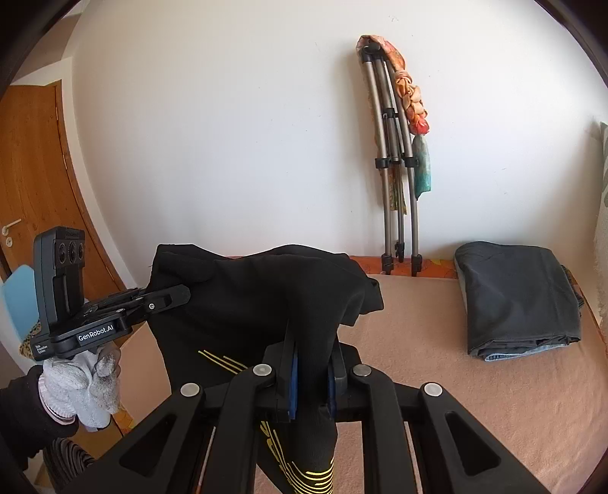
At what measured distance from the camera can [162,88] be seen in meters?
0.452

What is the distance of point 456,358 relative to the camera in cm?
29.2

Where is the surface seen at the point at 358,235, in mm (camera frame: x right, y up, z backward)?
(133, 67, -568)

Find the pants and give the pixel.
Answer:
(266, 300)

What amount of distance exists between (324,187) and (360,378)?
50.1cm

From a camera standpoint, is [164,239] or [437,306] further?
[164,239]

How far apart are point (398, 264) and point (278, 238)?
32.8 cm

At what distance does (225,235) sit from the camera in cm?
70.5

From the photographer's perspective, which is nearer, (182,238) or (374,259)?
(374,259)

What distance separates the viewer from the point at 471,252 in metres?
0.398

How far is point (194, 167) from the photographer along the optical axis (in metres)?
0.590

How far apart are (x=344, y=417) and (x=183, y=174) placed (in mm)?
750

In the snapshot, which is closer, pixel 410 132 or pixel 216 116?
pixel 410 132

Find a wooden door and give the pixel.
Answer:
(34, 182)

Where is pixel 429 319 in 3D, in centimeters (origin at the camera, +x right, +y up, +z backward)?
(22.8, -10.4, -37.6)

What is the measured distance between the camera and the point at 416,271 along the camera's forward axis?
1.560ft

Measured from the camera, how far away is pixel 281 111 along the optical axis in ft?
1.450

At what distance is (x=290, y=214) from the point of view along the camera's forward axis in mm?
593

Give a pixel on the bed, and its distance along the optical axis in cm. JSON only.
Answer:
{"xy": [475, 399], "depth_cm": 22.3}

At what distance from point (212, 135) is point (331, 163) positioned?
32.5cm
